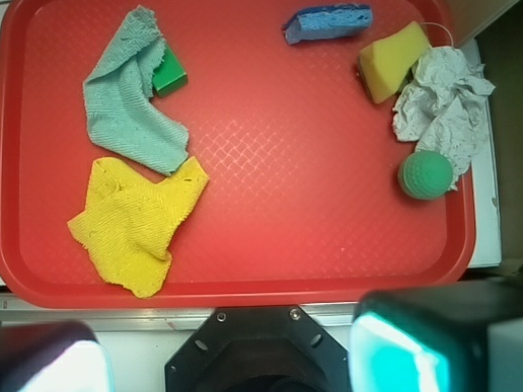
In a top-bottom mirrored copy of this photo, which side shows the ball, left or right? right
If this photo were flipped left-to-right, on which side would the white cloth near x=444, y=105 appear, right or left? left
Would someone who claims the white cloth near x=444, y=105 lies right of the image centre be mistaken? no
